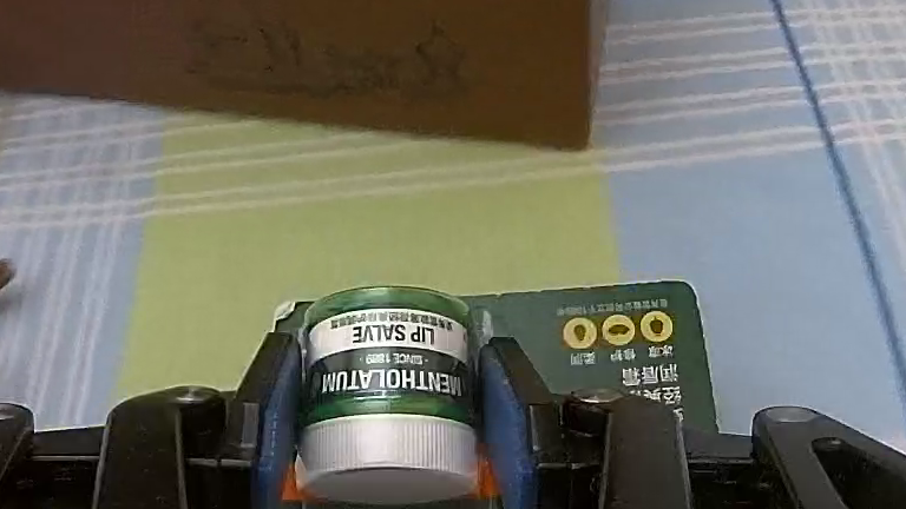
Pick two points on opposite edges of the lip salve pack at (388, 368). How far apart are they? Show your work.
True size: about 3.4 cm
Endpoints: (388, 288), (388, 507)
Size in pixels = 507 - 288 = 219 px
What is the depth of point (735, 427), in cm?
21.2
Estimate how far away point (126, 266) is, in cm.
28.0
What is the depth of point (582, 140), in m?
0.272
